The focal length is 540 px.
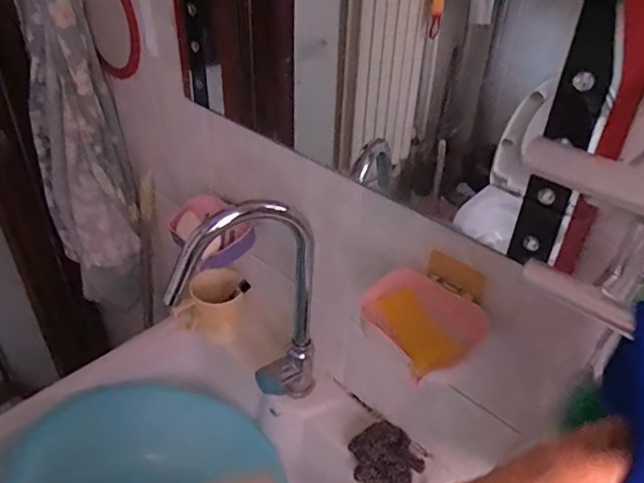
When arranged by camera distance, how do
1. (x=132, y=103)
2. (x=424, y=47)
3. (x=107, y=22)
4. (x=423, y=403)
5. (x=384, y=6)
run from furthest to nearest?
(x=424, y=47)
(x=384, y=6)
(x=132, y=103)
(x=107, y=22)
(x=423, y=403)

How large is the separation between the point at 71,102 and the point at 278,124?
0.979 metres

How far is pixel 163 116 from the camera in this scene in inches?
40.15

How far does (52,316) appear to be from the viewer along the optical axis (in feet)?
4.418

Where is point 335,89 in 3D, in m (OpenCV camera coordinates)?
(0.048, -0.546, 1.944)

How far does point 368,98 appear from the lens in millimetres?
2033

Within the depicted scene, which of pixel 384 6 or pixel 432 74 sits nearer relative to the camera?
pixel 384 6

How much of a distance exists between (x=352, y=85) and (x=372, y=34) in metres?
0.190

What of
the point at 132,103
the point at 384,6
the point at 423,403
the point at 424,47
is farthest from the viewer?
the point at 424,47

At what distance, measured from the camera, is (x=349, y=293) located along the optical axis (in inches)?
29.68

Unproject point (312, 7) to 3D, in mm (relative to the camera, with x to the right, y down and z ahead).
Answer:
(-31, -736, 1699)

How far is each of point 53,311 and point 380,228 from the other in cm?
102.1

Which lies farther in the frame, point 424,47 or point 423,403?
point 424,47

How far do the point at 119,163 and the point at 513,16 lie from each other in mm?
1700

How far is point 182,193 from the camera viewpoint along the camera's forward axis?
42.19 inches

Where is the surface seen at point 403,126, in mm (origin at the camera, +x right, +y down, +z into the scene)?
(341, -481, 2249)

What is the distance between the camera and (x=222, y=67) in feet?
5.556

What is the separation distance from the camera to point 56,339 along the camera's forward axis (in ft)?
4.478

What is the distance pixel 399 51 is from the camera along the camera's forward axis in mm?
1987

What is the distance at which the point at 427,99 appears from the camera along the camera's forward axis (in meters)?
2.305

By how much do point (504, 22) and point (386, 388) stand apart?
1807 mm

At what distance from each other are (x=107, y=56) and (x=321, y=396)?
0.679m

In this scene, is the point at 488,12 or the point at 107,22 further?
the point at 488,12
